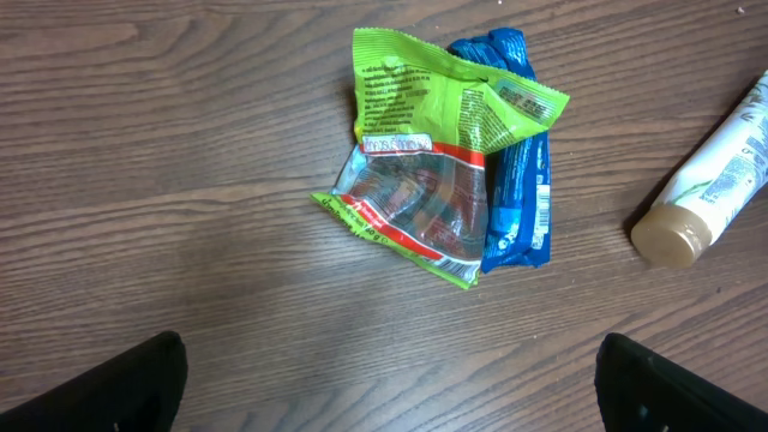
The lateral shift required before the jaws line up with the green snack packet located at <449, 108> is 1.6 in right.
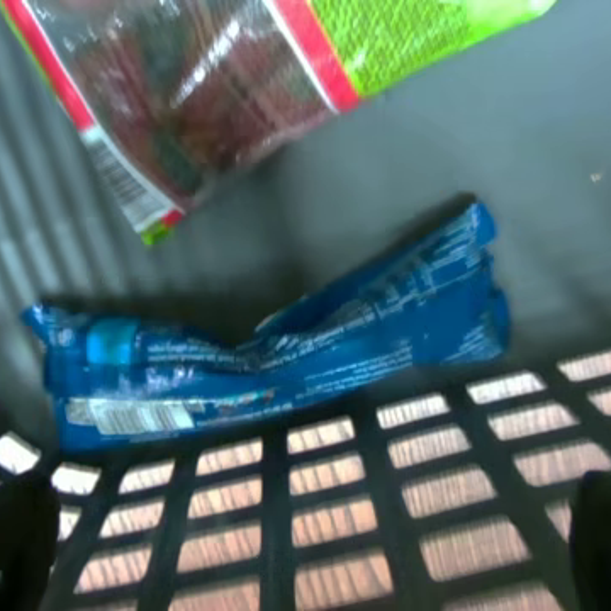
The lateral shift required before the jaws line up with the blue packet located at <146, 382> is 2.2 in left.
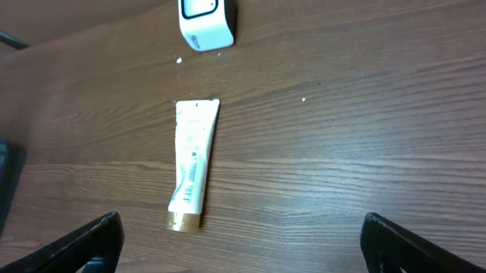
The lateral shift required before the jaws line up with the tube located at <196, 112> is 3.1 in left.
